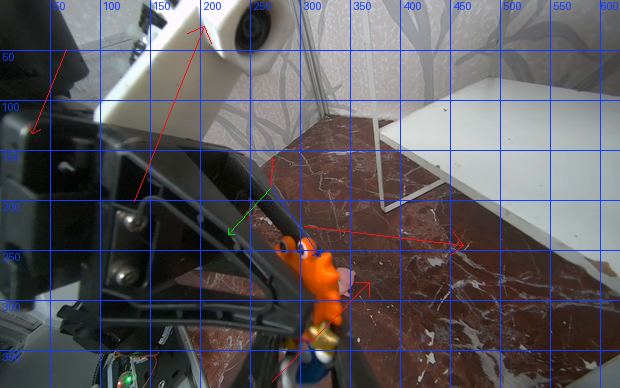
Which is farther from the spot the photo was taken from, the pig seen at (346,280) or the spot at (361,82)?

The spot at (361,82)

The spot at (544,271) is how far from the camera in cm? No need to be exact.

28 centimetres

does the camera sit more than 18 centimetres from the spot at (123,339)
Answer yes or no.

Yes

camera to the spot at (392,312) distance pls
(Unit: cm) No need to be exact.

30 centimetres

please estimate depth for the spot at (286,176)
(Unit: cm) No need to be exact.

63 centimetres

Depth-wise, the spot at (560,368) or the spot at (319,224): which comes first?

The spot at (560,368)

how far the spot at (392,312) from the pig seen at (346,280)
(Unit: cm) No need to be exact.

7 centimetres

